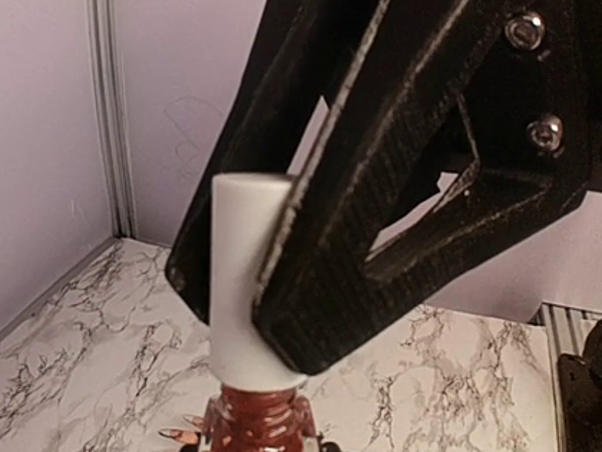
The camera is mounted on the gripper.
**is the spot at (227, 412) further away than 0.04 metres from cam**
yep

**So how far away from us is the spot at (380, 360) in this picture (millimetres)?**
583 millimetres

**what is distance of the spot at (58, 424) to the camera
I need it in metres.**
0.457 metres

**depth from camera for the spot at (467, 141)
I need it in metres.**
0.095 metres

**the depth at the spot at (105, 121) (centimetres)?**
73.9 centimetres

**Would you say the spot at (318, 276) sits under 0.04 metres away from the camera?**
nope

